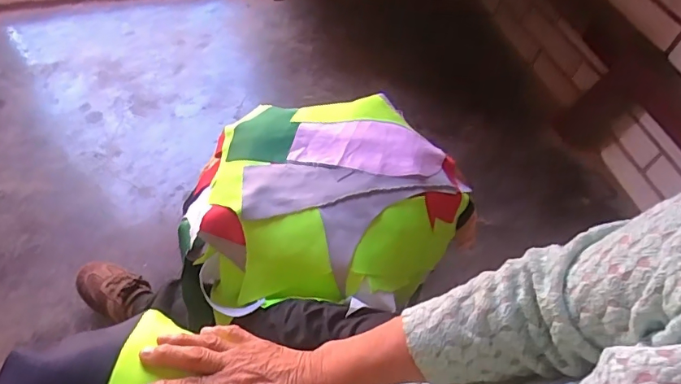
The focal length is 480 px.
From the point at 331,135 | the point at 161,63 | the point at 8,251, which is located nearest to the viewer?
the point at 331,135

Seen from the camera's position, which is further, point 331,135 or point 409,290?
point 331,135

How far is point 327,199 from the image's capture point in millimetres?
675

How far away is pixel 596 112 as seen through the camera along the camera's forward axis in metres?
1.207

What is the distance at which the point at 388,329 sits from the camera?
43.5cm

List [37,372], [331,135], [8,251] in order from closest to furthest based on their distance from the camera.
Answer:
1. [37,372]
2. [331,135]
3. [8,251]

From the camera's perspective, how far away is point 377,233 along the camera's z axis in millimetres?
638

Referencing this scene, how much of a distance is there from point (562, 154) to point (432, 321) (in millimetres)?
1047

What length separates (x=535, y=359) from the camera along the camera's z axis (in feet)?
1.314

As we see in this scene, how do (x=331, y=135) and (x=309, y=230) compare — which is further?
(x=331, y=135)

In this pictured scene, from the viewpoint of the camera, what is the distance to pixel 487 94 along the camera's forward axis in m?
1.481

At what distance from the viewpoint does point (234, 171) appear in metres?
0.707

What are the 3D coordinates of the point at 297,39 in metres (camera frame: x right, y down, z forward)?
(-0.150, -0.515, 1.650)

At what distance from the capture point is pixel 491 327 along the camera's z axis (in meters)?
0.400

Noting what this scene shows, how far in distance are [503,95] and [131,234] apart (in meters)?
1.086

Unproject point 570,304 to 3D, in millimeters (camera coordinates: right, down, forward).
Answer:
(169, 83, 359)

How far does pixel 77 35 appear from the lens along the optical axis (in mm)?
1485

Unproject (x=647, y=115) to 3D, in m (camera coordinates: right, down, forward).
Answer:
(0.668, -0.164, 1.097)

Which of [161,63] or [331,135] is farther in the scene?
[161,63]

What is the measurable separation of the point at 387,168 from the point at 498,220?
52.4 centimetres

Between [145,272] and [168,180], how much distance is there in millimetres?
266

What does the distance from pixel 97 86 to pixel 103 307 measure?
76.2 centimetres

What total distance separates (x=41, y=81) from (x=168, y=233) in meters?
0.703
